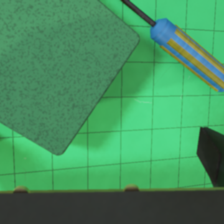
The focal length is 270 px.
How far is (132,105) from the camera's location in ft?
0.524

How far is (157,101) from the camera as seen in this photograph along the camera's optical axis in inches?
6.47

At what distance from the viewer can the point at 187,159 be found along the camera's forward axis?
0.581 ft

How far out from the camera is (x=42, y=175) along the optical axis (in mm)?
150

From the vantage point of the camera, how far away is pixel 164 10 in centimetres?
15.7

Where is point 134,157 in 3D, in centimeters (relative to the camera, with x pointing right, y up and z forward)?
(1.4, -2.8, 16.5)

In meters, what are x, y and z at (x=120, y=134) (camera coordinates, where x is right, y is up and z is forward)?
(0.005, -0.013, 0.160)

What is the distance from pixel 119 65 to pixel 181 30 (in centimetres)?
5.2

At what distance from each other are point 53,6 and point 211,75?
3.86 inches

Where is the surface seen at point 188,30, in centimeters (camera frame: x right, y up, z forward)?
(4.7, 5.0, 16.4)

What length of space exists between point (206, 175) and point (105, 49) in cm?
11.7

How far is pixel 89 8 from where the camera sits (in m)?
0.115

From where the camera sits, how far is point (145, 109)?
0.163m

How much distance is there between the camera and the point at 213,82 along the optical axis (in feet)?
0.533

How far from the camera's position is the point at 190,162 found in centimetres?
17.8

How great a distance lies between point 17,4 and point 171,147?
120 mm
